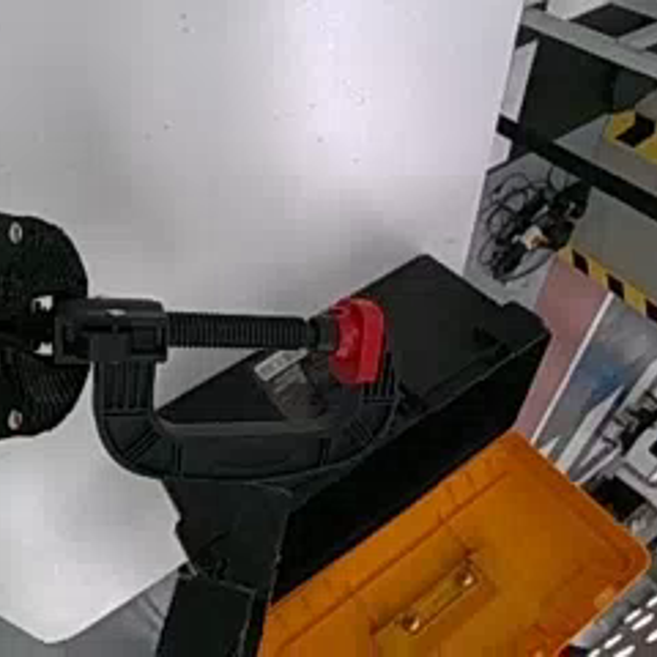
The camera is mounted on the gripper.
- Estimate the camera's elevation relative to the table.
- 0.308 meters
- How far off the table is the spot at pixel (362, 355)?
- 0.211 meters
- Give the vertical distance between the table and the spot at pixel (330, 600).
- 0.164 meters
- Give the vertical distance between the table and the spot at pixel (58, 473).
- 0.000 meters
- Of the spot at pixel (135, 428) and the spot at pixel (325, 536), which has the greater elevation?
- the spot at pixel (135, 428)
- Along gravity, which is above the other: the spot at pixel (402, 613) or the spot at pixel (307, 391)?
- the spot at pixel (402, 613)
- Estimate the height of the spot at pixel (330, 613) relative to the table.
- 0.174 meters
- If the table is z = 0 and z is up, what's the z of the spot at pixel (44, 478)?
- 0.000 meters
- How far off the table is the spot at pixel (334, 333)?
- 0.201 meters
